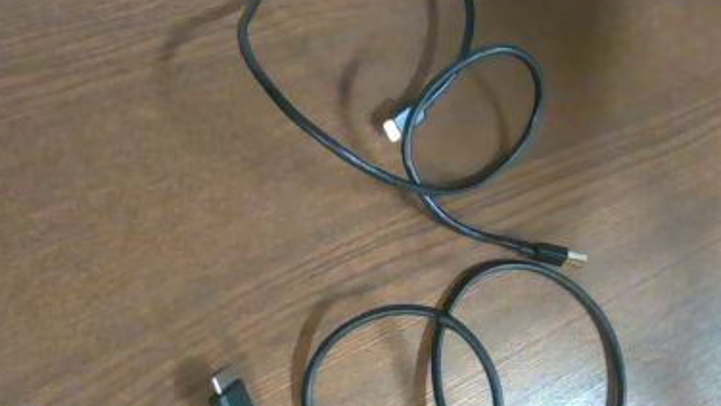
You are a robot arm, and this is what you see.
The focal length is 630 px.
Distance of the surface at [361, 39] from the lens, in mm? 401 mm
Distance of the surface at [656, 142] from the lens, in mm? 453 mm
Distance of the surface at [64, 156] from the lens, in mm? 329 mm
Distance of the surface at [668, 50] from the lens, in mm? 478 mm
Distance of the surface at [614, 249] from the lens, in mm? 418 mm
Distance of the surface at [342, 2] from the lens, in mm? 404 mm
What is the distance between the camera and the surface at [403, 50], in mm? 408 mm
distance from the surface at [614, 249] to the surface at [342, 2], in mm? 243 mm
